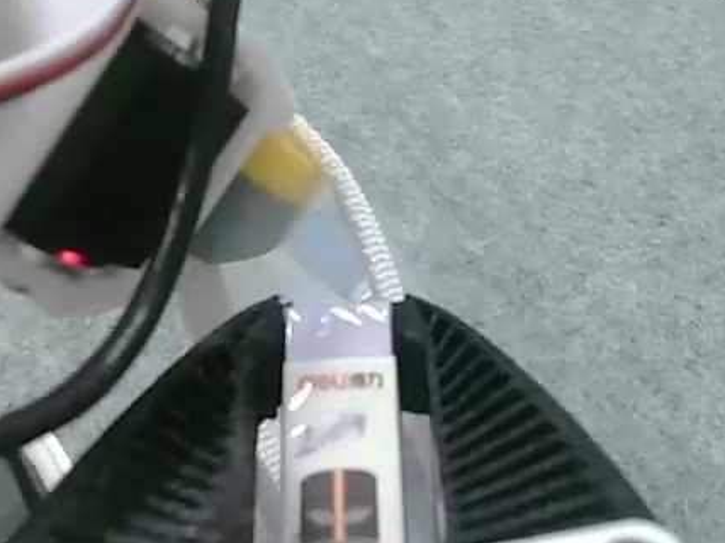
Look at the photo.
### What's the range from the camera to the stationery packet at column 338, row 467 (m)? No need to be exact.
Close to 0.11 m.

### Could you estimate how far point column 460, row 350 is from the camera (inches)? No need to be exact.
It's roughly 5 in from the lens.

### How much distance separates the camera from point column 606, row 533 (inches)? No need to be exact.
About 3 in.

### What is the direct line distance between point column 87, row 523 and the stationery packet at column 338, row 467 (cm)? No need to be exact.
My estimate is 4 cm.

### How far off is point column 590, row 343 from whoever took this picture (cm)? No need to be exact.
It's roughly 37 cm from the lens.

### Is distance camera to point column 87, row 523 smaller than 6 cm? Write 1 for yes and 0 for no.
0

